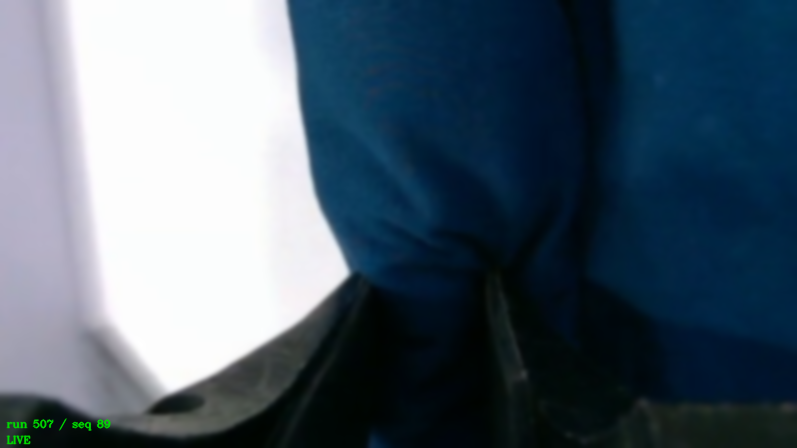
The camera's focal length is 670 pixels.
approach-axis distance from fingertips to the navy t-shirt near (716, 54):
0.5 centimetres
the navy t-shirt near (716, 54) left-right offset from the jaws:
4.7 centimetres right
